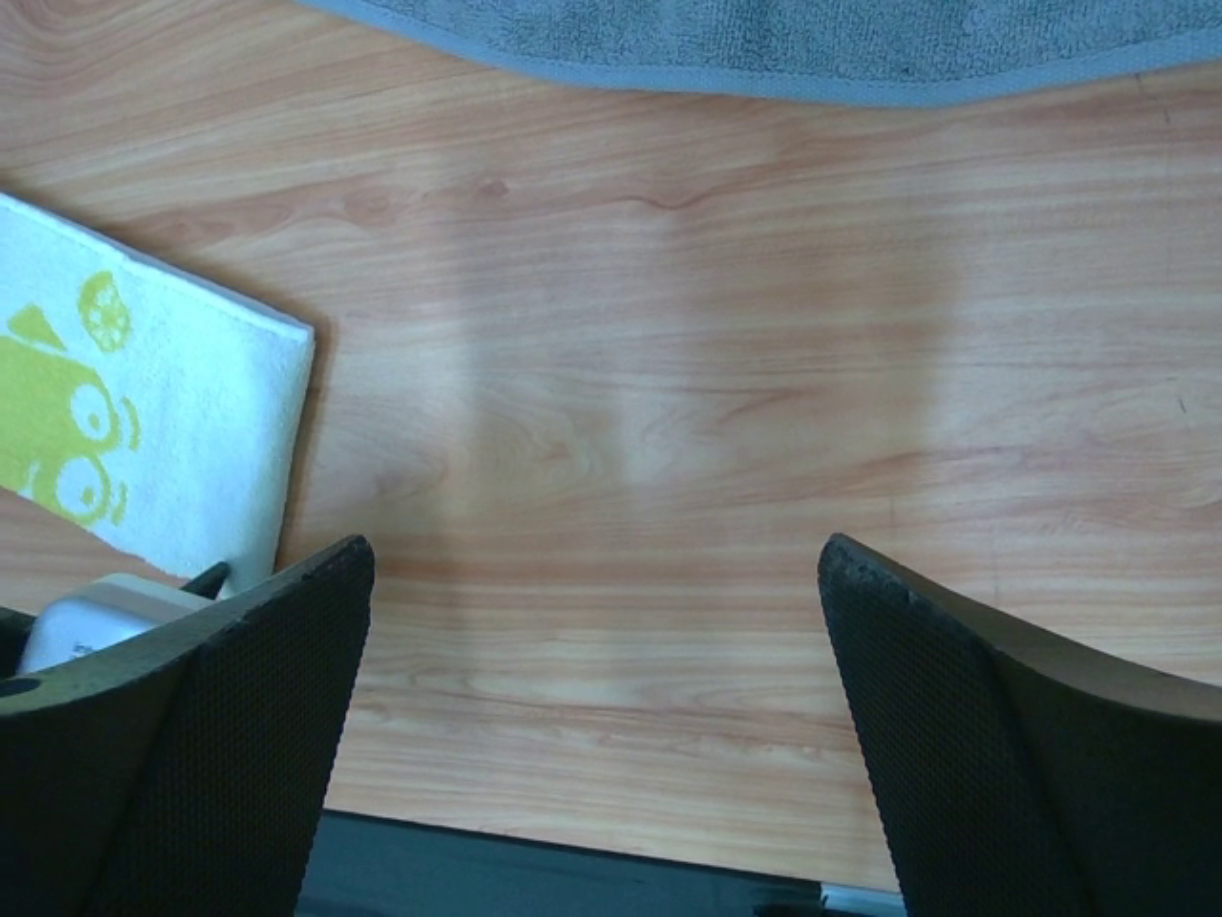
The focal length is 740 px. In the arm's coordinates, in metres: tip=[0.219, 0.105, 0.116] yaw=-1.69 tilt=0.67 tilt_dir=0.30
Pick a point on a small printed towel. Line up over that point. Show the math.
Small printed towel: pixel (155, 386)
Spot straight below the gripper: (695, 440)
Gap right in the image ≈ -0.213 m
Gap up in the image ≈ 0.010 m
Image right, in the arm's axes = (cos(yaw), sin(yaw)) = (cos(-1.69), sin(-1.69)) = (-0.119, -0.993)
Image up, in the arm's axes = (-sin(yaw), cos(yaw)) = (0.993, -0.119)
Move = gap right · image right + gap up · image up = -0.213 · (-0.119, -0.993) + 0.010 · (0.993, -0.119) = (0.035, 0.210) m
Target = tip + move = (0.219, 0.105) + (0.035, 0.210) = (0.254, 0.315) m
Distance to move = √(0.035² + 0.210²) = 0.213 m
Already lined up (within 0.02 m)? 0.213 ≥ 0.02, so no
